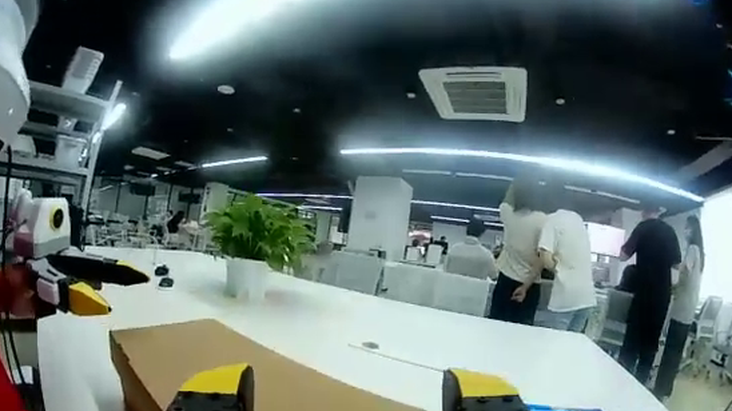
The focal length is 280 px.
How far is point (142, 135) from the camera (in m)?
3.881
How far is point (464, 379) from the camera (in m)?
0.092
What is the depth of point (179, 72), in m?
2.352
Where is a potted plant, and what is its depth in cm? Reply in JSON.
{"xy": [257, 235], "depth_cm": 79.9}
